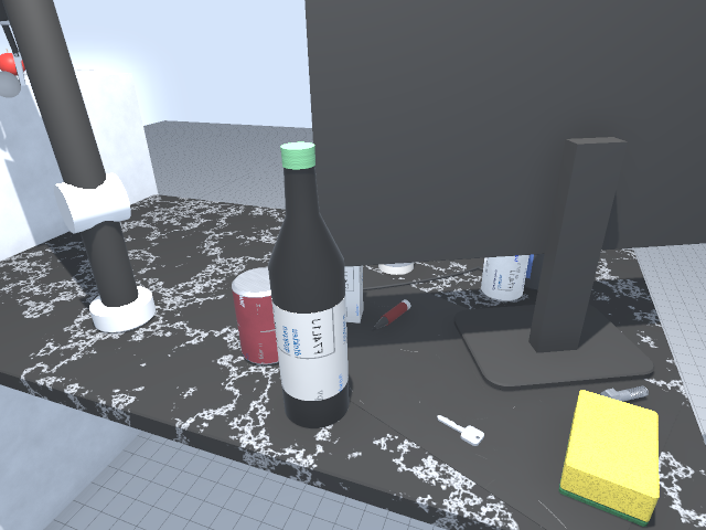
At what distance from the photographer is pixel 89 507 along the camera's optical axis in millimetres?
1142

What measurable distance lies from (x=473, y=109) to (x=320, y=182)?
0.177 m

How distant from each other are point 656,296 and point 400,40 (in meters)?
1.981

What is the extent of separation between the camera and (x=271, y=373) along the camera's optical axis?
1.964ft

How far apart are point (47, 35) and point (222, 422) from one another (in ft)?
1.620

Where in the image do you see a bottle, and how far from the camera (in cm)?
[309, 300], 44.0 cm

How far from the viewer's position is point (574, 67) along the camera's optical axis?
476 millimetres

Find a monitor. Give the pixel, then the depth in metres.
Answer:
(513, 155), 0.512 metres

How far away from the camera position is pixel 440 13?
0.442m

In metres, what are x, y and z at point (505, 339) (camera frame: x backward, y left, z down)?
(-0.635, -0.208, 0.102)

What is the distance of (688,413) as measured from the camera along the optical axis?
1.717 ft

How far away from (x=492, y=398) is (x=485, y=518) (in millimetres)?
157

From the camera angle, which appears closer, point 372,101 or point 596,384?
point 372,101

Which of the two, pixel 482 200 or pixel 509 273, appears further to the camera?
pixel 509 273

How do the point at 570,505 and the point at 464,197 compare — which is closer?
the point at 570,505

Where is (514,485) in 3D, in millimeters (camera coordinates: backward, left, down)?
(-446, -155, 210)

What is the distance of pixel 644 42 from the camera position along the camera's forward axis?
1.549 ft

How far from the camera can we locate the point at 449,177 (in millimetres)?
515

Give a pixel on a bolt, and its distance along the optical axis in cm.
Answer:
[626,393], 53.2 cm

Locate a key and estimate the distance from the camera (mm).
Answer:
(466, 433), 499 mm

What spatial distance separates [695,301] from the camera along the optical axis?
1916mm
